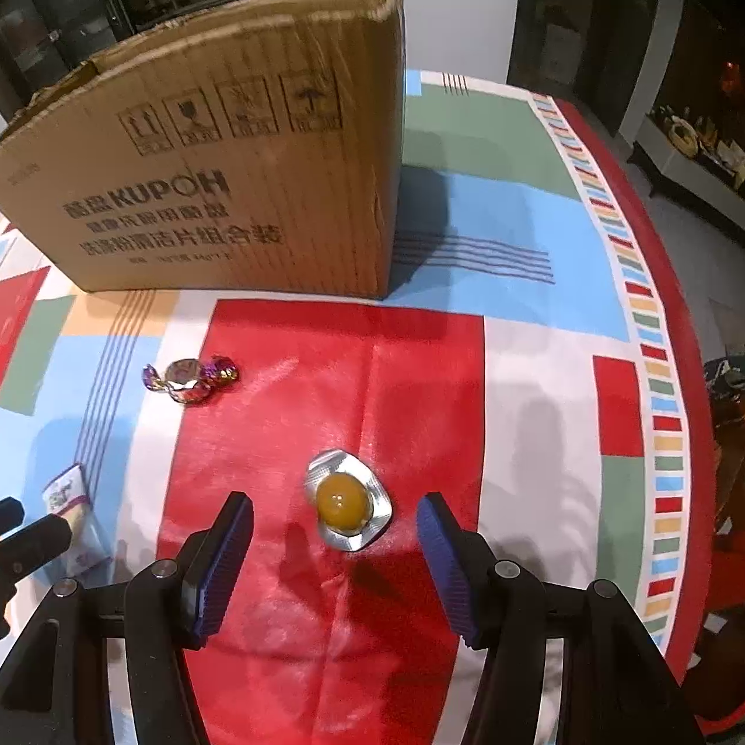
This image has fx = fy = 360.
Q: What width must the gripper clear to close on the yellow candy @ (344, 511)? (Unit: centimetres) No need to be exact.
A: 3 cm
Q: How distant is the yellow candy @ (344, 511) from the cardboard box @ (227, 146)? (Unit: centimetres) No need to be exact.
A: 15 cm
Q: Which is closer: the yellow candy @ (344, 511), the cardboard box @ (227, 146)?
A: The cardboard box
